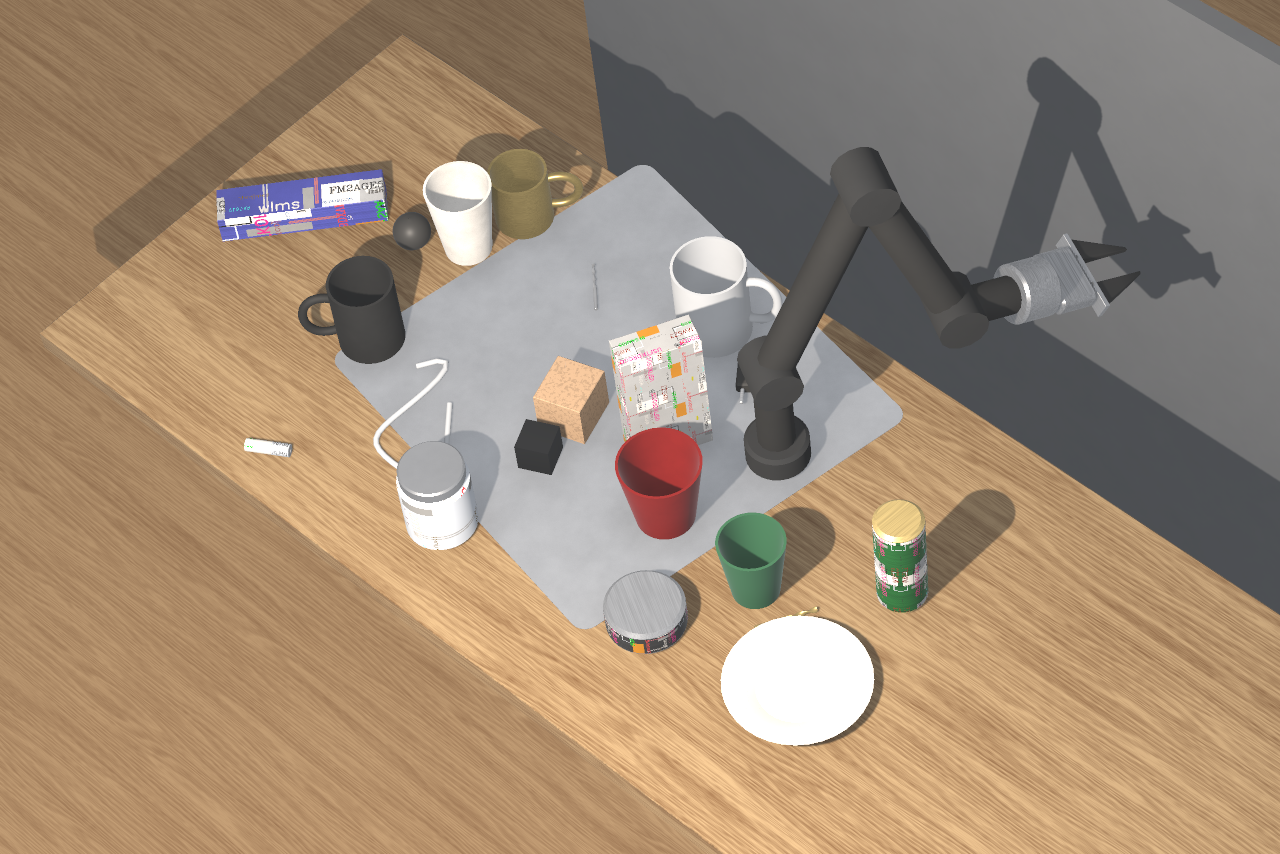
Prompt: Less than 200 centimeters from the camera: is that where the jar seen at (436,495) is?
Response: no

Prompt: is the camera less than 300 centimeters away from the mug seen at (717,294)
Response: no

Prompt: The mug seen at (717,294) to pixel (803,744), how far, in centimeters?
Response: ~52 centimeters

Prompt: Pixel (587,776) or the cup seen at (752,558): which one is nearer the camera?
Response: the cup seen at (752,558)

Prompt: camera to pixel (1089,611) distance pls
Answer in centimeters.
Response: ~383 centimeters

